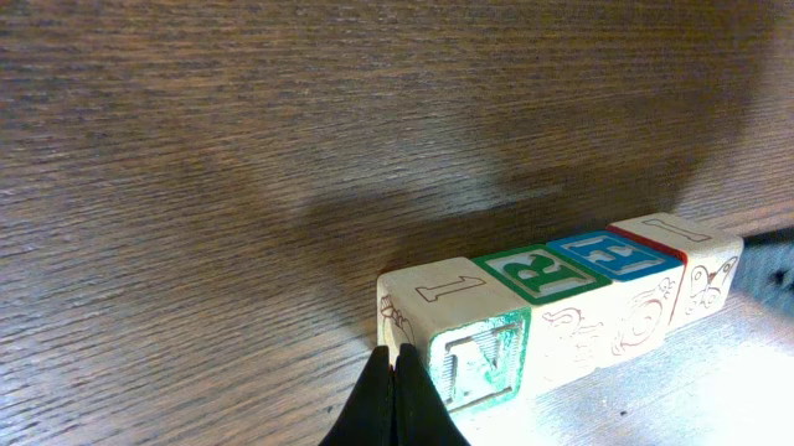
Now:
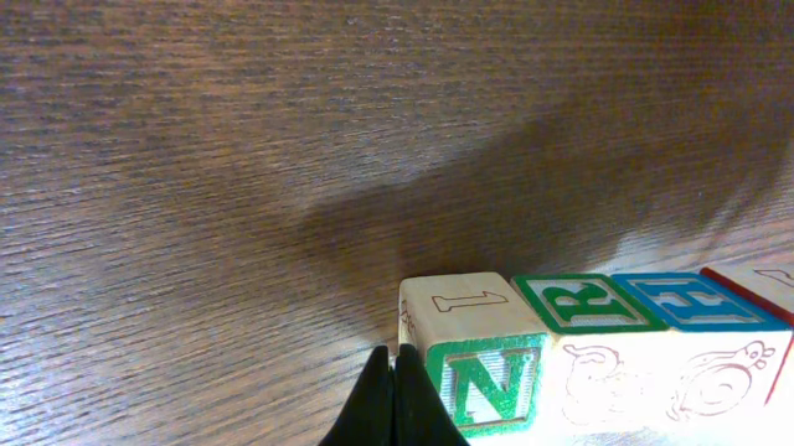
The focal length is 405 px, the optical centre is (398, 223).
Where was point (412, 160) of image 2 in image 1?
[372, 154]
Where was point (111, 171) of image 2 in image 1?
[48, 170]
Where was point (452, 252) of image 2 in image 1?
[418, 247]
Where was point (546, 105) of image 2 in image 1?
[509, 97]
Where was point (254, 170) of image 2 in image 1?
[205, 167]
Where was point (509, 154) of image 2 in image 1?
[472, 146]
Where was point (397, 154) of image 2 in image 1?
[356, 148]
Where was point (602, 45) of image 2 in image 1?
[563, 35]
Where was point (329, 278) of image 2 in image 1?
[290, 276]
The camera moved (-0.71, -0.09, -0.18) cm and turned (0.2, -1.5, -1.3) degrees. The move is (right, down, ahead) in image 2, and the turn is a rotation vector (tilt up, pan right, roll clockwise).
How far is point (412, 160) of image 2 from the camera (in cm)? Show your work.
Match in image 1: (372, 154)
Lens distortion: small
Corrected for the turn = (372, 154) rotated by (-0.2, 1.5, 1.3) degrees = (384, 155)
Disparity in x = 384 - 412 = -28 px
Pixels from centre = 384 - 398 = -14 px
Depth = (focal length × move right - pixels from centre × move ahead) / disparity = (405 × (-0.71) - (-14) × (-0.18)) / (-28) = (-287.55 - 2.52) / (-28) = -290.07 / (-28) = 10.4 cm
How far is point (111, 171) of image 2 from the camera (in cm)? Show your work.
Match in image 1: (48, 170)
Lens distortion: small
Corrected for the turn = (48, 170) rotated by (-0.2, 1.5, 1.3) degrees = (68, 165)
Disparity in x = 68 - 111 = -43 px
Pixels from centre = 68 - 398 = -330 px
Depth = (focal length × move right - pixels from centre × move ahead) / disparity = (405 × (-0.71) - (-330) × (-0.18)) / (-43) = (-287.55 - 59.4) / (-43) = -346.95 / (-43) = 8.1 cm
